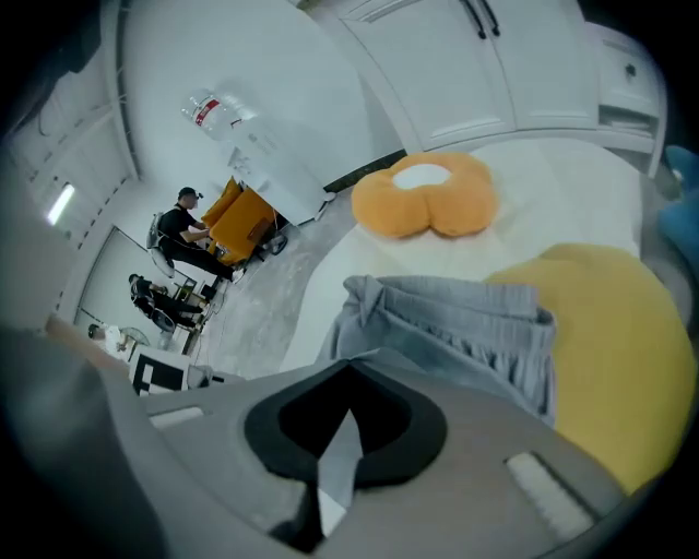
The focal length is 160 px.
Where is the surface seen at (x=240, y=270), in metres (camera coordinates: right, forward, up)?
(-1.277, 1.758, 0.142)

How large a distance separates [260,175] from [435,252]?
1.212 m

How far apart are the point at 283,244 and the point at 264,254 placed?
28.7 cm

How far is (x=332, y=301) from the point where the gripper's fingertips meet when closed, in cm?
19.4

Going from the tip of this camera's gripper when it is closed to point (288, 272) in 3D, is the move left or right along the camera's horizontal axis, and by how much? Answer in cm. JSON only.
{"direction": "left", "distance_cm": 36.9}

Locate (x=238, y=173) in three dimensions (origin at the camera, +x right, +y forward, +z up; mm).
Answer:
(-796, 939, 791)

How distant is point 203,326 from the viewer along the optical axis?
1.884 metres

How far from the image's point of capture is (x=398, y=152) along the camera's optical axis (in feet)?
2.665

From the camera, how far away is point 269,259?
139.0cm

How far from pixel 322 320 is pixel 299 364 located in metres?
0.089

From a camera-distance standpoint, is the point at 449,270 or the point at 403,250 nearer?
the point at 449,270

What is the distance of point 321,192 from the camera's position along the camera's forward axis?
1.214 meters

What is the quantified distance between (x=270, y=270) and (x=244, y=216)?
1.814 ft

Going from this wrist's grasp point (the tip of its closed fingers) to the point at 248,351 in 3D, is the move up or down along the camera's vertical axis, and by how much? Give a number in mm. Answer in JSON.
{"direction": "down", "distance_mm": 355}

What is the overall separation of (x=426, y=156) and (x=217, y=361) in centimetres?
176.8

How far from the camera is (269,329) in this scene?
2.687 ft

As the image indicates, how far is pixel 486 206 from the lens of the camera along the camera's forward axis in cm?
19.7

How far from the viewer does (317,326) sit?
29.0 centimetres

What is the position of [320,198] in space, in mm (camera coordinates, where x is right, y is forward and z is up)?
(-222, 1212, 662)

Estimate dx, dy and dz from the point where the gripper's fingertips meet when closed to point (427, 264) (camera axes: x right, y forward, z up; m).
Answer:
(0.130, 0.137, 0.080)

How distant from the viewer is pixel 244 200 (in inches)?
48.46

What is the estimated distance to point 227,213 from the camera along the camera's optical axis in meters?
1.157

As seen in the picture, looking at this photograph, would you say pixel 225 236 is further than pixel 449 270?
Yes

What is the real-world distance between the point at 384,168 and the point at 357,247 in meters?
0.921

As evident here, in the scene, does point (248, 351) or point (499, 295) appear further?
point (248, 351)

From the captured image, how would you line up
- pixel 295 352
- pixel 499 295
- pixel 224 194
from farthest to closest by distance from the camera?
pixel 224 194, pixel 295 352, pixel 499 295

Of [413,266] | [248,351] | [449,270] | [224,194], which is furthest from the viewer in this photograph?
[224,194]
